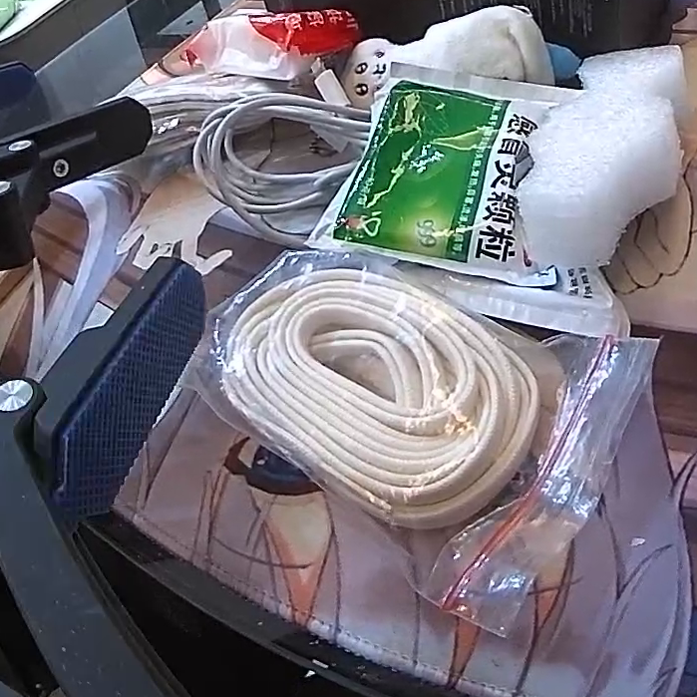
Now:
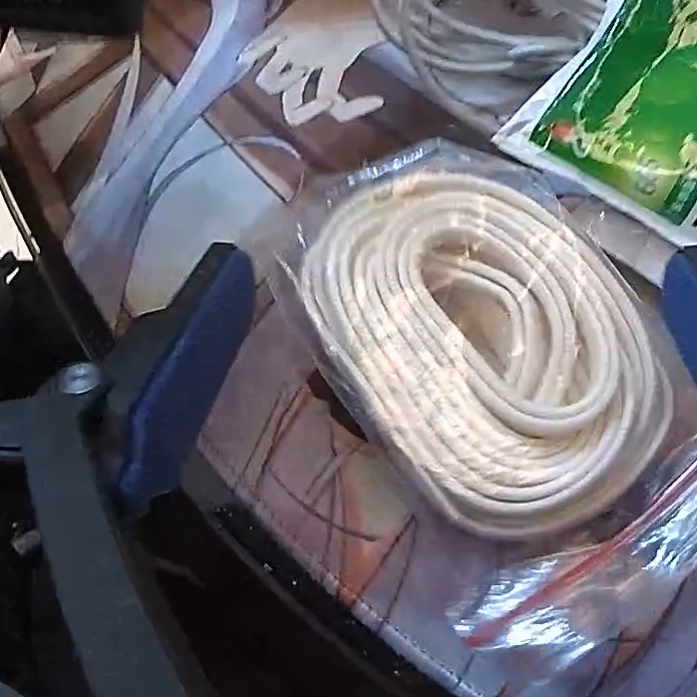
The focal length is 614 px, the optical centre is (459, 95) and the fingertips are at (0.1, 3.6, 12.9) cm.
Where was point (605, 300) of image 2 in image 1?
[454, 327]
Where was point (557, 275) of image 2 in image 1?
[409, 319]
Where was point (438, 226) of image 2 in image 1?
[309, 312]
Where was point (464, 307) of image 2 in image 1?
[347, 364]
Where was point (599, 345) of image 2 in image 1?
[457, 359]
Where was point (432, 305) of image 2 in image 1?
[323, 370]
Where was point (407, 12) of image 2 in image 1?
[230, 179]
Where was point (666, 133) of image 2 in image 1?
[433, 198]
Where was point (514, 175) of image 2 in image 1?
[352, 261]
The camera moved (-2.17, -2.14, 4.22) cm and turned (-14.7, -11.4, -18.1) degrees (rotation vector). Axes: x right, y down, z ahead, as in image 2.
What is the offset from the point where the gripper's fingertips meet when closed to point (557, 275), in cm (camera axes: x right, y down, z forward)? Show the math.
In image 1: (409, 319)
Lens distortion: small
With the camera's turn undone = (409, 319) rotated by (14.7, 11.4, 18.1) degrees = (490, 148)
Disparity in y = 148 - 275 = -127 px
Pixels from centre = 148 - 95 = 53 px
Depth = (focal length * move down - pixels from centre * move ahead) / disparity = (614 * (-2.14) - 53 * 4.22) / (-127) = (-1313.96 - 223.66) / (-127) = -1537.62 / (-127) = 12.1 cm
Right of the camera ~ 2.0 cm
Down from the camera ~ 3.7 cm
Offset = (right, down, depth) - fingertips = (2.0, 3.7, 12.1) - (0.1, 3.6, 12.9) = (1.9, 0.1, -0.8) cm
Between the fingers? yes
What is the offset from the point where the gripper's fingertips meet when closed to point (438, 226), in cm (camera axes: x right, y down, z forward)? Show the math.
In image 1: (309, 312)
Lens distortion: too large to triangulate
Estimated depth ~ 12.4 cm
Right of the camera = (x - centre x) * depth / focal length = (438 - 459) * 12.4 / 614 = -0.4 cm
Down from the camera = (y - centre y) * depth / focal length = (226 - 95) * 12.4 / 614 = 2.6 cm
Offset = (right, down, depth) - fingertips = (-0.4, 2.6, 12.4) - (0.1, 3.6, 12.9) = (-0.5, -1.0, -0.5) cm
Between the fingers? maybe
